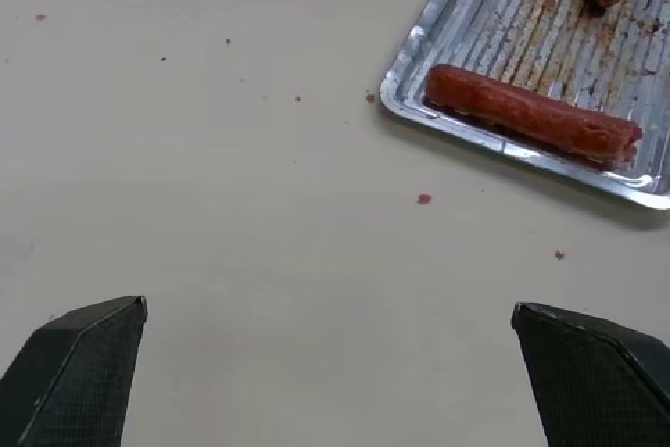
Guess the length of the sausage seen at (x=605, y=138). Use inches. 3.7
